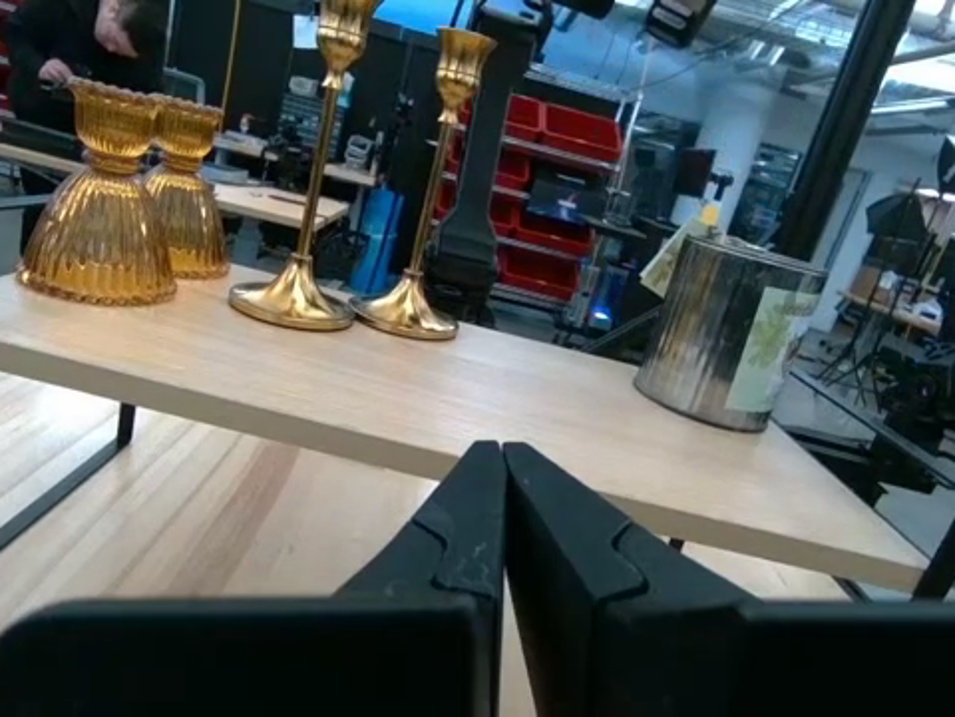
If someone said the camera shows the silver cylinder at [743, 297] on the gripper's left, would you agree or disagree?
disagree
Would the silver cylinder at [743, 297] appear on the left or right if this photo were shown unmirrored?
right
